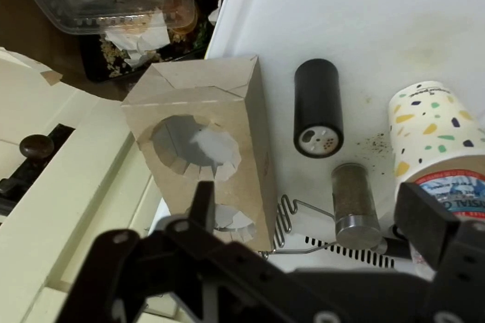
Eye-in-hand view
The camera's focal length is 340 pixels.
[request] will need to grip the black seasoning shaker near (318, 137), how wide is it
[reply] 3.6 cm
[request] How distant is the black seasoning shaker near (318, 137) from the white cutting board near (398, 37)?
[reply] 11.8 cm
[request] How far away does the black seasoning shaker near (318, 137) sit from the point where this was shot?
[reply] 25.8 cm
